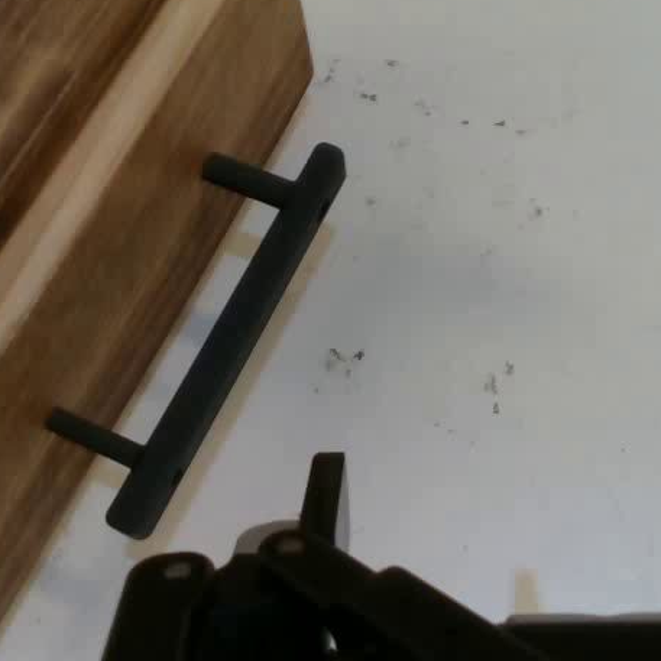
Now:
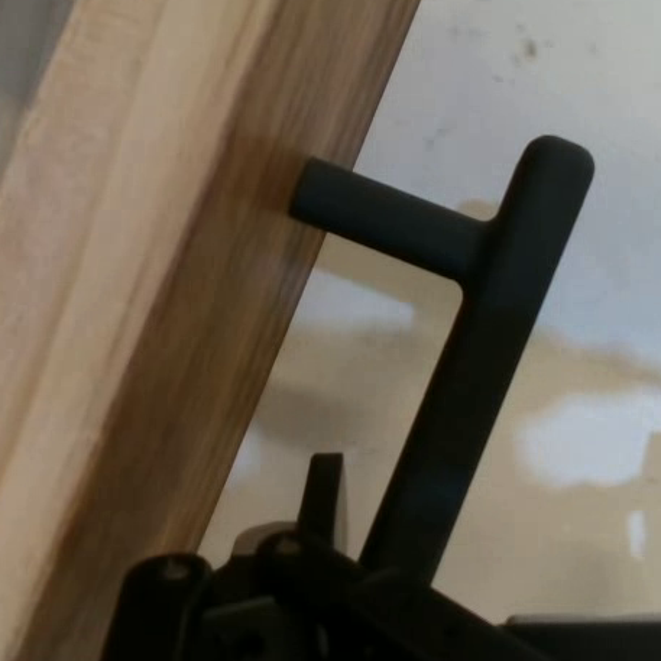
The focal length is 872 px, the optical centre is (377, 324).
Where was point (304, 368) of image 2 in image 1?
[406, 379]
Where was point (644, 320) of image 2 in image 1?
[611, 357]
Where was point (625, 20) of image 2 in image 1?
[594, 199]
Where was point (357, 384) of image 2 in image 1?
[438, 389]
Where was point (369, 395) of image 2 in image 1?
[445, 396]
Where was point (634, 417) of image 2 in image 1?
[607, 411]
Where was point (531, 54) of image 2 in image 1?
[542, 214]
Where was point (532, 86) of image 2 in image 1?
[543, 230]
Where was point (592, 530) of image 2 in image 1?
[583, 477]
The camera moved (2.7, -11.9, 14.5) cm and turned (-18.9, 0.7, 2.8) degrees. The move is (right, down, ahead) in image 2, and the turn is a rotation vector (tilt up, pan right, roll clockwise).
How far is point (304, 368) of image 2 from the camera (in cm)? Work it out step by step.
Same point in image 1: (406, 379)
Lens distortion: small
Without the rotation = (406, 379) rotated by (18.9, -0.7, -2.8) degrees = (392, 84)
Shift in y = 84 - 368 = -284 px
Pixels from centre = 84 - 324 = -240 px
Depth = (focal length * move down - pixels from centre * move ahead) / shift = (872 * (-11.9) - (-240) * 14.5) / (-284) = (-10376.8 - (-3480)) / (-284) = -6896.8 / (-284) = 24.3 cm
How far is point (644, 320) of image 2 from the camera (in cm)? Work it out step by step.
Same point in image 1: (611, 357)
Lens distortion: small
Without the rotation = (611, 357) rotated by (18.9, -0.7, -2.8) degrees = (604, 50)
Shift in y = 50 - 320 = -270 px
Pixels from centre = 50 - 324 = -274 px
Depth = (focal length * move down - pixels from centre * move ahead) / shift = (872 * (-11.9) - (-274) * 14.5) / (-270) = (-10376.8 - (-3973)) / (-270) = -6403.8 / (-270) = 23.7 cm
